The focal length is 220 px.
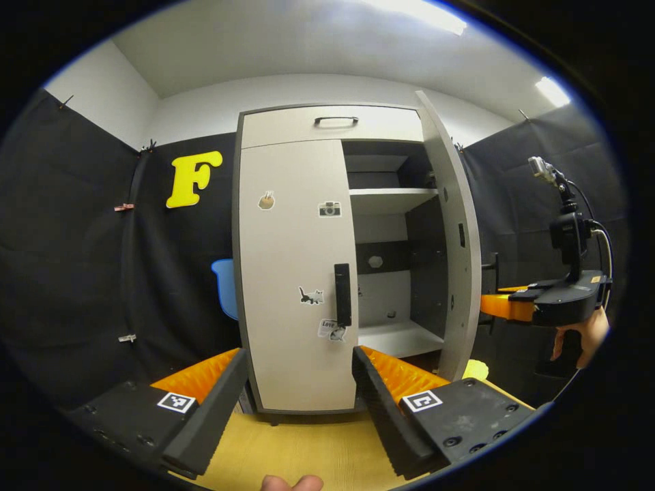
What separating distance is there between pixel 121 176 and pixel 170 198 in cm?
31.7

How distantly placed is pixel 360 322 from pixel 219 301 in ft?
1.878

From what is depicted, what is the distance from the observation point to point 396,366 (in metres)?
0.109

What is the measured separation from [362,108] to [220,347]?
3.765ft

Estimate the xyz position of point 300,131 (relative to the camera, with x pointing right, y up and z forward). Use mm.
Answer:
(-60, 335, 490)

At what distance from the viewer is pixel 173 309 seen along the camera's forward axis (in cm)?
73.9

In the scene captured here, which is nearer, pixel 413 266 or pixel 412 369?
pixel 412 369

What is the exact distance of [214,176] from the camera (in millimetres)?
836

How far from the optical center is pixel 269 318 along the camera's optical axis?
0.442 metres

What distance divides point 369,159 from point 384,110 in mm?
194

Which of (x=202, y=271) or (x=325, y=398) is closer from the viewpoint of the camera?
(x=325, y=398)

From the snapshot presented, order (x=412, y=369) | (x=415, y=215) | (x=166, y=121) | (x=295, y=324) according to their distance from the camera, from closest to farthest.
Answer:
1. (x=412, y=369)
2. (x=295, y=324)
3. (x=415, y=215)
4. (x=166, y=121)

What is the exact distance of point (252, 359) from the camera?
0.439m

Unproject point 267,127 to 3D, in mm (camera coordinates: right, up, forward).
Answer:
(-148, 359, 489)

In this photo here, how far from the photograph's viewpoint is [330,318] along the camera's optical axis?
0.450 m

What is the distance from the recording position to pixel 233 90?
123.2 centimetres

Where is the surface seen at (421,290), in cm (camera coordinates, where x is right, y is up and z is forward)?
(31.4, -16.5, 65.8)

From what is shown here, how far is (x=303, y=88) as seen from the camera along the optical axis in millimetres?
1302

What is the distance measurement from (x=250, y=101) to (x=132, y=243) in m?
1.371

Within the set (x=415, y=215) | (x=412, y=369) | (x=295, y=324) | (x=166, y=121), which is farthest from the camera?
(x=166, y=121)

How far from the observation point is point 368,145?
528 mm

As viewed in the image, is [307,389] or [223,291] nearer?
[307,389]

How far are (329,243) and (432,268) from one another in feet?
1.103
